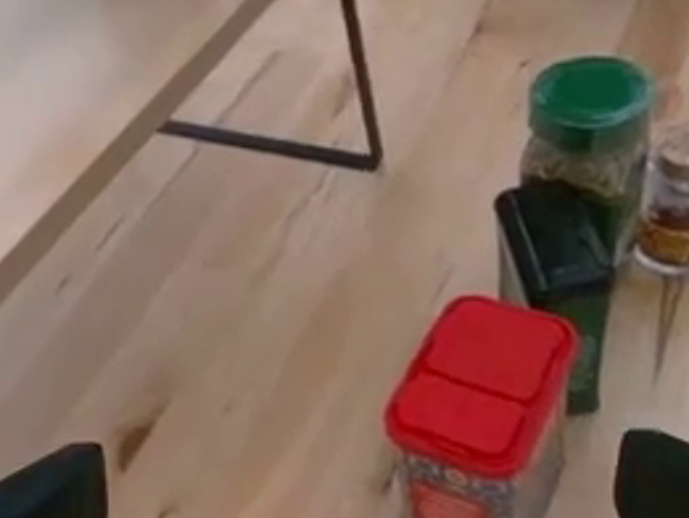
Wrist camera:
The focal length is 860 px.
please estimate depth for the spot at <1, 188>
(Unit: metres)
~0.288 m
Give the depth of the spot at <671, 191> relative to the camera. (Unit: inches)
~15.1 in
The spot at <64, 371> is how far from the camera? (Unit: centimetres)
~42.3 cm
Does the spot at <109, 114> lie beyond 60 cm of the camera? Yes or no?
no
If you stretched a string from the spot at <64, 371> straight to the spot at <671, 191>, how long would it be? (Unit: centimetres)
~29.9 cm
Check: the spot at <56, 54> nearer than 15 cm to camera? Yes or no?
no
